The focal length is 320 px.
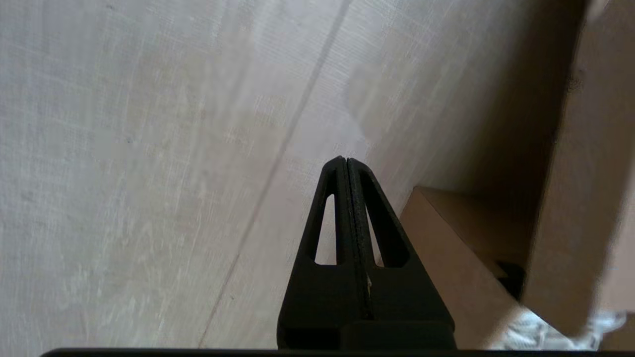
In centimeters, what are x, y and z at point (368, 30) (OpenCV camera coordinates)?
(3.1, -9.7, 20.3)

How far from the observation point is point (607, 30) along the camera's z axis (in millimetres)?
148

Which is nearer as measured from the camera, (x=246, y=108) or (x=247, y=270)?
(x=246, y=108)

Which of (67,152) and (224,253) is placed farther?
(224,253)

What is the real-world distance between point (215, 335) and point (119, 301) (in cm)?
9.5

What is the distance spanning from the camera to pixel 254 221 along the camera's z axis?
261 millimetres

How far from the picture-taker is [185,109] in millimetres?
207

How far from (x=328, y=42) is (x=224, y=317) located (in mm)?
262

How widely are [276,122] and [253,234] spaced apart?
99 millimetres

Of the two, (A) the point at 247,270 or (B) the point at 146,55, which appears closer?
(B) the point at 146,55

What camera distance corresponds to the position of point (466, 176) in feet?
0.898

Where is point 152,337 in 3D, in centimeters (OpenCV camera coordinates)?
(-15.9, 14.7, 30.0)

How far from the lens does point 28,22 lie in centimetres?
16.6

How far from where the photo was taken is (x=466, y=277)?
188 mm

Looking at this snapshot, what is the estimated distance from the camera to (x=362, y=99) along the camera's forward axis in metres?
0.223

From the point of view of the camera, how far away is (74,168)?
0.212 m

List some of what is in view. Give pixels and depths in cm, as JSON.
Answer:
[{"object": "box wall", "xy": [462, 258], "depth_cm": 19.2}]

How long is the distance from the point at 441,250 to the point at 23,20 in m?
0.273
